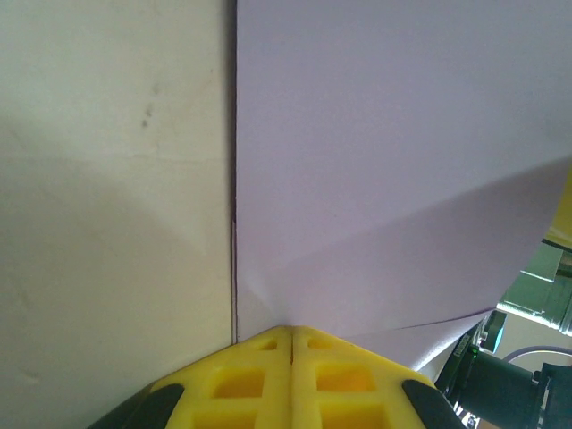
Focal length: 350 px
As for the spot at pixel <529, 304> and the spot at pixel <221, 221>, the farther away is the spot at pixel <529, 304>.
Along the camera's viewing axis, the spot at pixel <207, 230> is 6.7 centimeters out.
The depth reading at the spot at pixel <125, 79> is 4.9 centimeters.
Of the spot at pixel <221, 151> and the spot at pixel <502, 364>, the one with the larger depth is the spot at pixel <502, 364>.
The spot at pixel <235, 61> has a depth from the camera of 6.3 centimeters.
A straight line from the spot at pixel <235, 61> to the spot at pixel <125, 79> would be 2.1 centimeters long.
